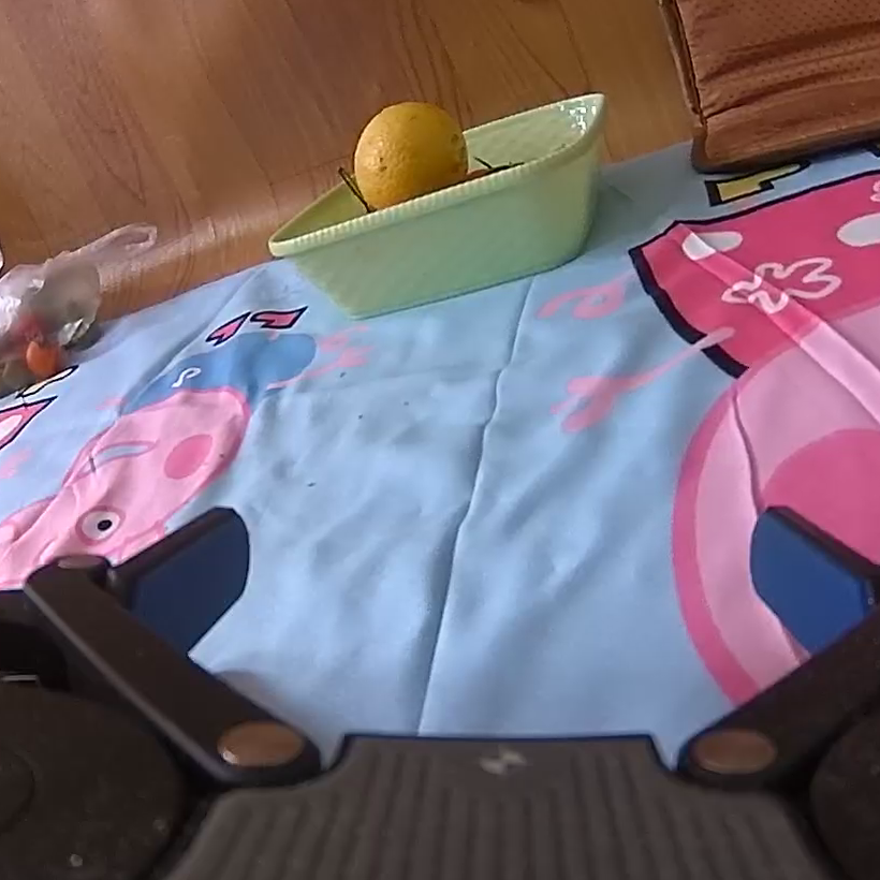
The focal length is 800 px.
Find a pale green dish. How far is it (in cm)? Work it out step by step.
Location: (507, 225)
Edges: (296, 265), (597, 171)
Size in the image = √((597 - 296)² + (265 - 171)²) = 315 px
True size ≈ 15.4 cm
Depth = focal length × true size / size in the image = 800 × 15.4 / 315 = 39.1 cm
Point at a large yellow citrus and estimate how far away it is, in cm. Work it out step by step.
Location: (411, 148)
Edges: (353, 168), (461, 132)
Size in the image = √((461 - 353)² + (168 - 132)²) = 114 px
True size ≈ 6.1 cm
Depth = focal length × true size / size in the image = 800 × 6.1 / 114 = 42.8 cm
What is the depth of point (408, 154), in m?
0.41
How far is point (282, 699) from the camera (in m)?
0.19
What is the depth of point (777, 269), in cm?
29.2
